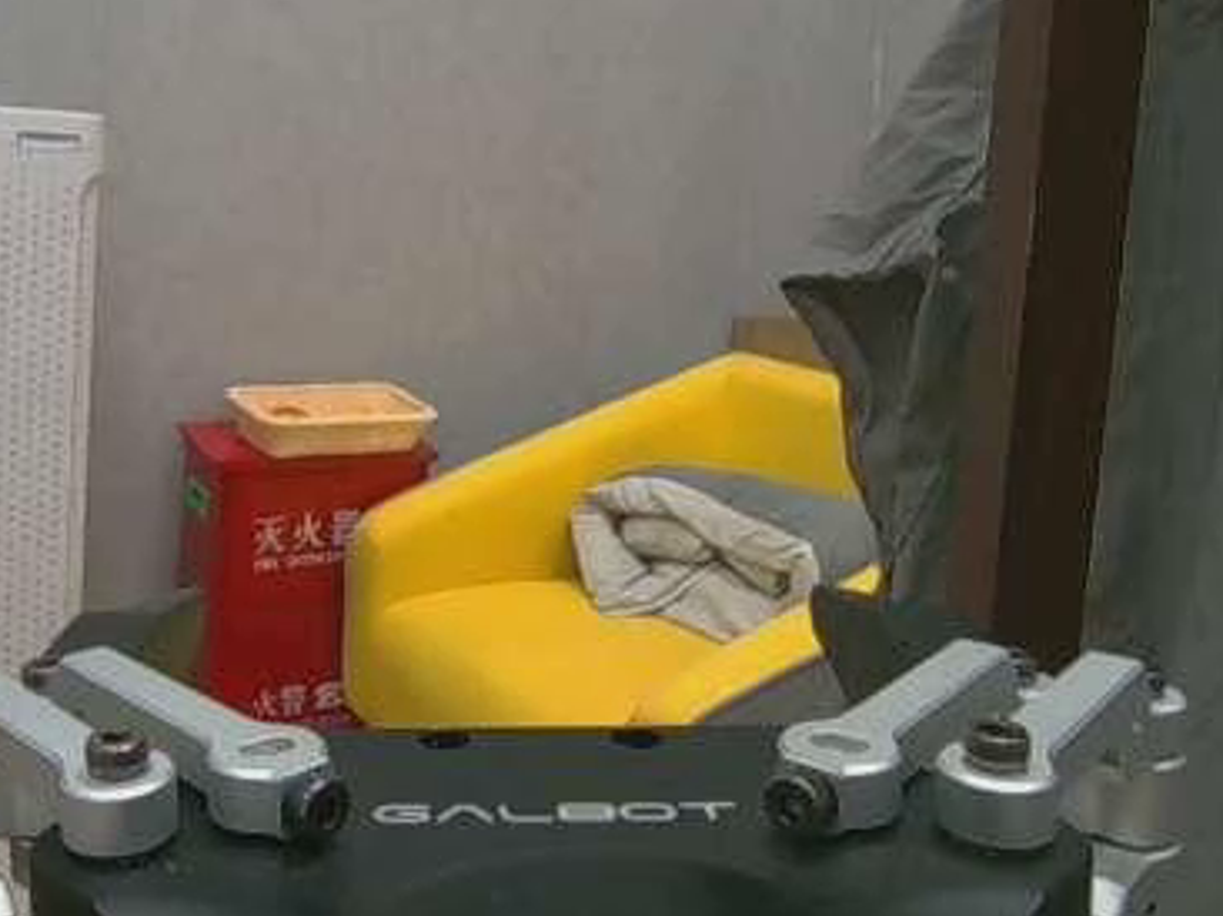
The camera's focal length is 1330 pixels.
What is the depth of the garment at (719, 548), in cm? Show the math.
Physical size ≈ 18.8 cm
Opposite edges: (700, 629), (737, 476)
Apparent size = √((737 − 700)² + (629 − 476)²) = 157 px
Distance = focal length × physical size ÷ apparent size = 1330 × 18.8 ÷ 157 = 159.3 cm
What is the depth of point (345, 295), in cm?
187.5
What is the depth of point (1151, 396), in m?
0.360
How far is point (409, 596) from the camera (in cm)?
155.0
